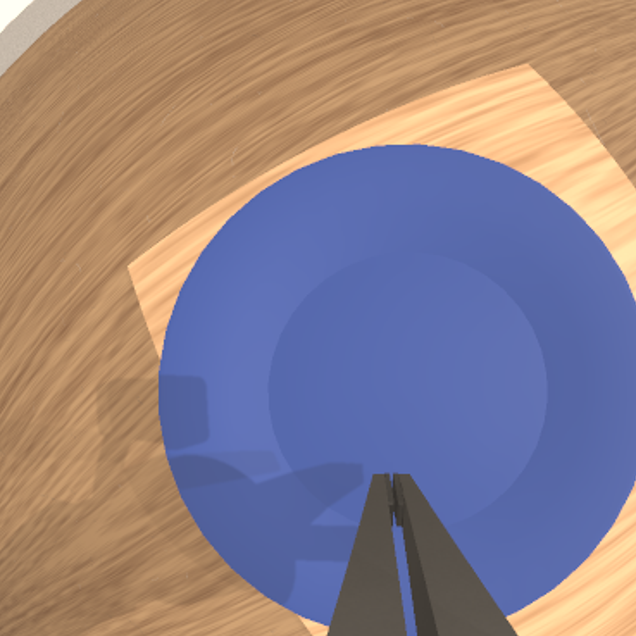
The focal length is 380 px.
Fingertips to the plate at (405,371): how far? Measure in m. Round it. Leave out the unit.

0.05

The spot at (299,318): how do the jaws need to move on all three axes to get there? Measure in m. Round it. Leave out the unit. Positive means right and up and forward.

(-0.04, +0.05, +0.04)

fingertips to the spot at (502,31), forward component along the approach axis only? Measure in m. Round it. Leave out the unit.

0.07

Work out how the tool tip must move in its own frame to touch the spot at (19,331). Measure in m. Round it. Leave out the unit. Positive means right and up and forward.

(-0.23, +0.05, +0.06)

